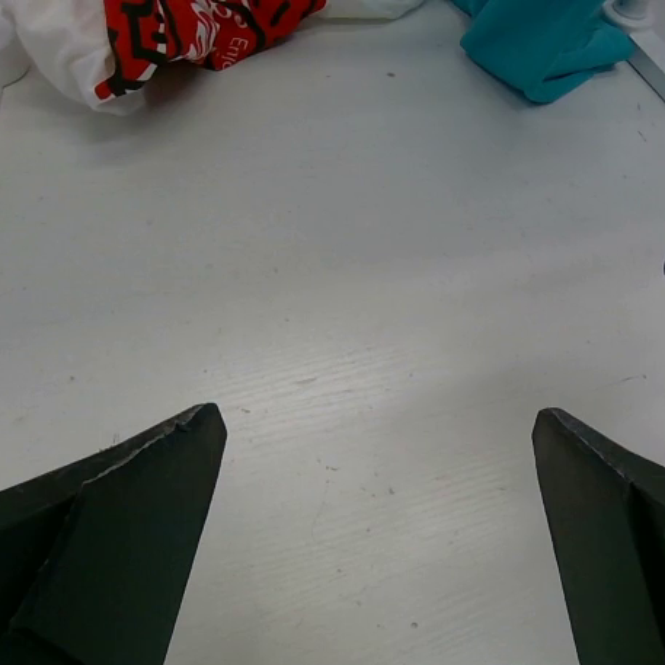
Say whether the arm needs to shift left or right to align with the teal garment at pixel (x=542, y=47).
The teal garment at pixel (x=542, y=47) lies to the gripper's right.
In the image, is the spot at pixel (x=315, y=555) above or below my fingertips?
In the image, the spot at pixel (x=315, y=555) is below the fingertips.
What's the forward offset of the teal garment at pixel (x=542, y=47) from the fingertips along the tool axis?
Along where the gripper points, the separation between its tips and the teal garment at pixel (x=542, y=47) is 15in.
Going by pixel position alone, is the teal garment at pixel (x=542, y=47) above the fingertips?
Yes.
